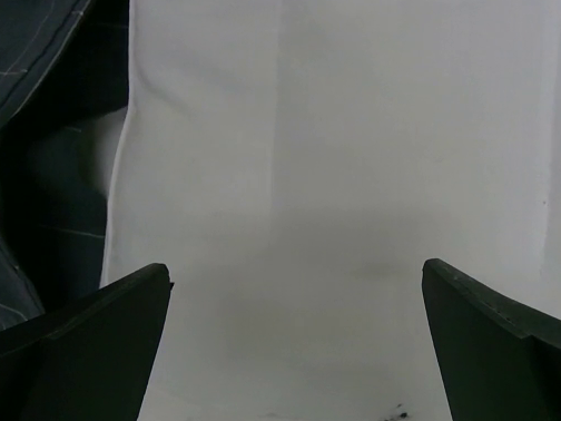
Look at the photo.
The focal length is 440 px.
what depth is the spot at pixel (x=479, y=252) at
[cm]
19.7
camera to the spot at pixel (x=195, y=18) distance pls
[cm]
22.5
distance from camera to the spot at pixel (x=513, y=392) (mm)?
79
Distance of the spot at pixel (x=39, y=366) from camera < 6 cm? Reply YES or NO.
NO
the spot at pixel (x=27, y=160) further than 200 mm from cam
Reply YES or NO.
YES
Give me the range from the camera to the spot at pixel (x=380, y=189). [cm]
20.5
